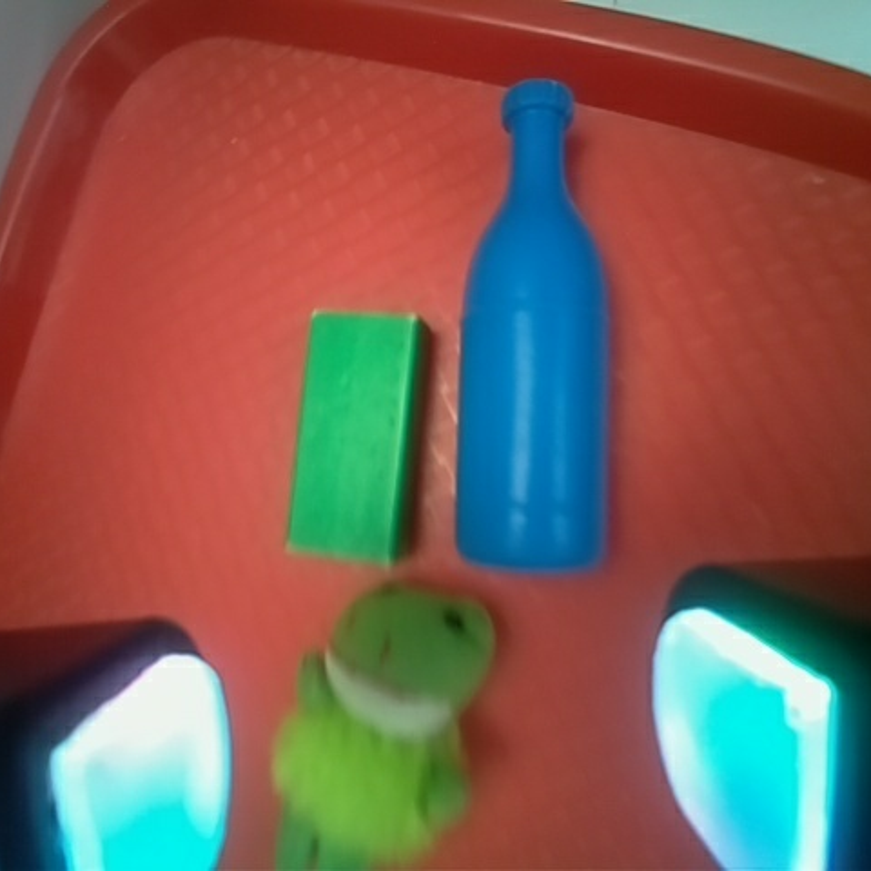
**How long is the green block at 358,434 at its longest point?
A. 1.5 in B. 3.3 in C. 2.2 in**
C.

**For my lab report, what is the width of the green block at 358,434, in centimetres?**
2.8 cm.

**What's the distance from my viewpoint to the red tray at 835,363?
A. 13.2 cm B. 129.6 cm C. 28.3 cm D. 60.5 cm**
A.

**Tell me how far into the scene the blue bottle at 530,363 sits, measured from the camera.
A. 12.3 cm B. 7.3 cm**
A.

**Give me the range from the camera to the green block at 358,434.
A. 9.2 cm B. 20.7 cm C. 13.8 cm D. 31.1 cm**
C.

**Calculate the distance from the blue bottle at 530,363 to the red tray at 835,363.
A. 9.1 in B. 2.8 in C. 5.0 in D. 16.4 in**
B.

